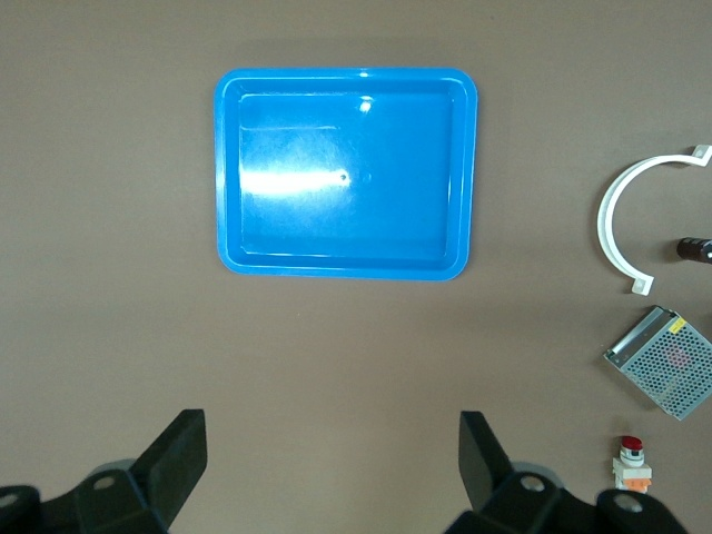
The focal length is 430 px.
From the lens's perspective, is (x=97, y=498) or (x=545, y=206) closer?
(x=97, y=498)

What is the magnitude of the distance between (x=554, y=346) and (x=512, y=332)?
0.204ft

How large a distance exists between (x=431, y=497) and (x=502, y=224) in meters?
0.415

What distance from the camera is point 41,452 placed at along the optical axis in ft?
2.212

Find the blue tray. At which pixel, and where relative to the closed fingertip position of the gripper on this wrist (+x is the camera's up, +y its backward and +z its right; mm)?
(345,76), offset (306, -372, -7)

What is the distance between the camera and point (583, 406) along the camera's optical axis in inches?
23.79

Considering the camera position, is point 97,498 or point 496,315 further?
point 496,315

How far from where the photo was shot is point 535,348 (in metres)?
0.596

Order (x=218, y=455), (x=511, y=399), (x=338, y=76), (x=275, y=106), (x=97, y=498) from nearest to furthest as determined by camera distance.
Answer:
(x=97, y=498), (x=338, y=76), (x=275, y=106), (x=511, y=399), (x=218, y=455)

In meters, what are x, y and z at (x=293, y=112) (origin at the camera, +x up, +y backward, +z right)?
(0.211, -0.572, -0.088)

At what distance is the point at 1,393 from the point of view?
66.3 cm

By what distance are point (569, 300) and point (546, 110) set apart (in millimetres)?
253

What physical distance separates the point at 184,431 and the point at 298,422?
1.752ft

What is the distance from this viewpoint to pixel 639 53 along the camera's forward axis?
1.750 ft

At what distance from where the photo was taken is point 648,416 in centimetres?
60.0

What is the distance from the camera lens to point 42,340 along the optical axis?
64.6cm

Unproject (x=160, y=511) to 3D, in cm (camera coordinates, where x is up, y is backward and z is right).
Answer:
(-6.6, -11.7, -5.5)

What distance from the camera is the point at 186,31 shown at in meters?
0.567
